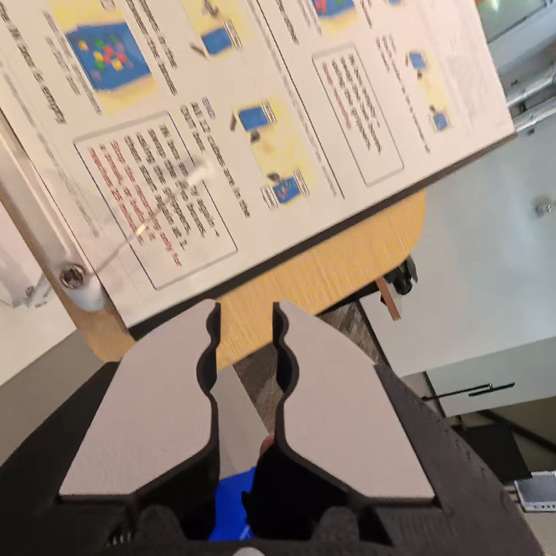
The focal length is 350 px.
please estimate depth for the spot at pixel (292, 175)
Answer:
8.7 inches
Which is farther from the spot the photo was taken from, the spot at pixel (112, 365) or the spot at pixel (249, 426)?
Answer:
the spot at pixel (249, 426)
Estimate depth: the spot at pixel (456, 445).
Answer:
2.8 inches
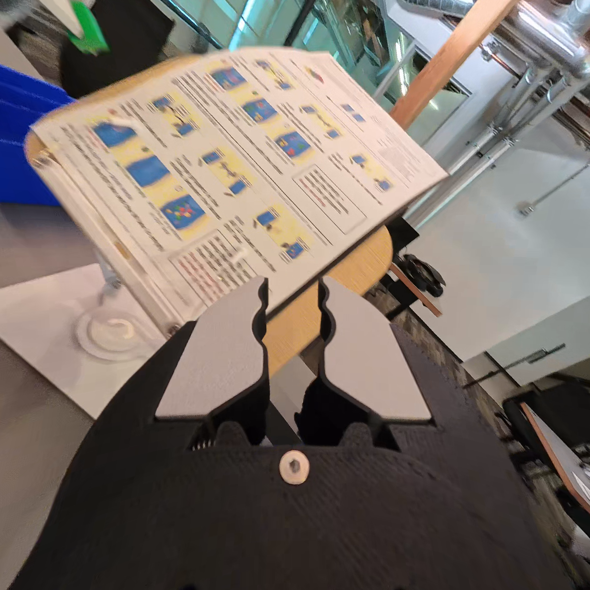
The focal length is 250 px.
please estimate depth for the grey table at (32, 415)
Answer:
9.4 inches
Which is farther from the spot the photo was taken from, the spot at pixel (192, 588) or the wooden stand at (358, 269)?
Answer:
the wooden stand at (358, 269)
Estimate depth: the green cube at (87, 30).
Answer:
7.5 inches
